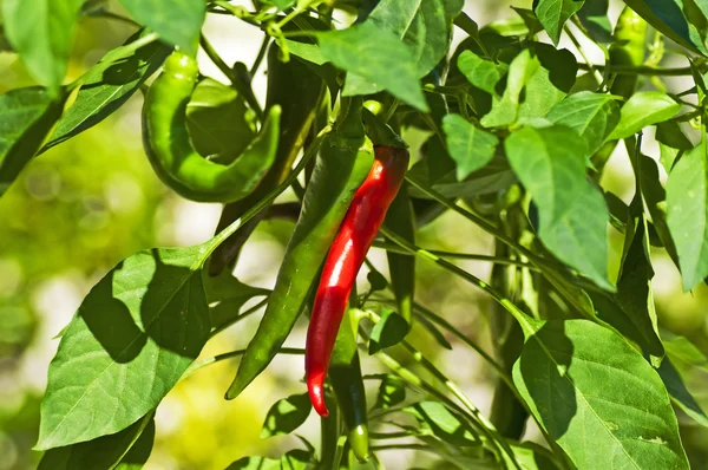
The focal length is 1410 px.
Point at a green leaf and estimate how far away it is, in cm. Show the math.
Pixel: (125, 345)
Edges: (43, 449), (201, 246)
Size in the image = sqrt((201 - 43)^2 + (449 - 246)^2) = 257 px
Actual size: about 9.2 cm
Distance = focal length * actual size / size in the image = 1410 * 9.2 / 257 = 50.5 cm
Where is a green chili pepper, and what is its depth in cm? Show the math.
Pixel: (309, 237)
Edges: (229, 398), (359, 100)
Size in the image = sqrt((359 - 229)^2 + (398 - 100)^2) = 325 px
Actual size: about 12.6 cm
Distance = focal length * actual size / size in the image = 1410 * 12.6 / 325 = 54.7 cm
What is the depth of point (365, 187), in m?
0.55
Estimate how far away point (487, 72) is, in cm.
47.9
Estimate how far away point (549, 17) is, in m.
0.50
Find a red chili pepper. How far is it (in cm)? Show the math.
Pixel: (349, 263)
Edges: (314, 408), (389, 148)
Size in the image = sqrt((389 - 314)^2 + (408 - 148)^2) = 271 px
Actual size: about 10.6 cm
Distance = focal length * actual size / size in the image = 1410 * 10.6 / 271 = 55.2 cm
